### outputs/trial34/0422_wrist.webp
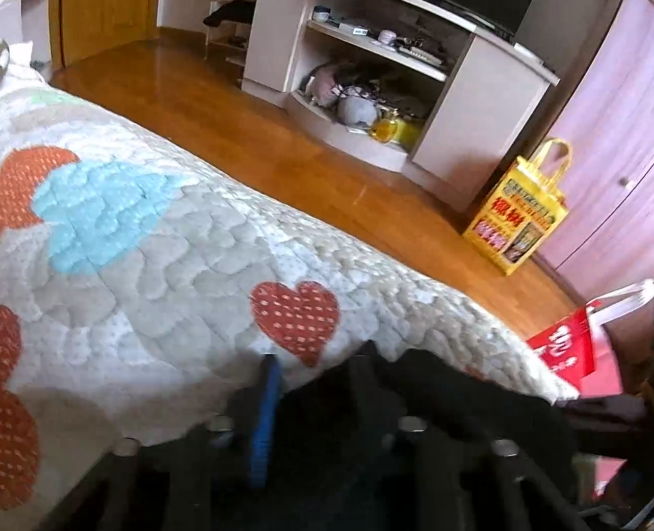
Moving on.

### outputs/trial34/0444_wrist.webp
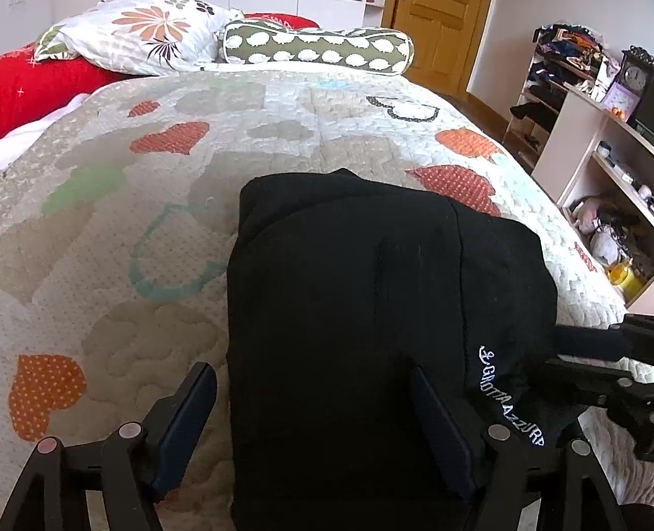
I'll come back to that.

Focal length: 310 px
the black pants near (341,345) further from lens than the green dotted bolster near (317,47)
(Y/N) N
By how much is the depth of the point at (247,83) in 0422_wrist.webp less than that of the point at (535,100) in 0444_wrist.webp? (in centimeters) 22.6
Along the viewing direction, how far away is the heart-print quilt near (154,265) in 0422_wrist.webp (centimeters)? 12.8
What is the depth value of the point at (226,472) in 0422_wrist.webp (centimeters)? 5.8
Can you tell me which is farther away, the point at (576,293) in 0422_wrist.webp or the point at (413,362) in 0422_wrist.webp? point at (576,293) in 0422_wrist.webp
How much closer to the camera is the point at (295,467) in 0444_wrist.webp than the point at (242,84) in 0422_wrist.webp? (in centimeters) 124.6
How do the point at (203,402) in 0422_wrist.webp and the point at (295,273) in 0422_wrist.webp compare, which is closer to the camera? point at (203,402) in 0422_wrist.webp
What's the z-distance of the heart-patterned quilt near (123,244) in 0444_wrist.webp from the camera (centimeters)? 18.3
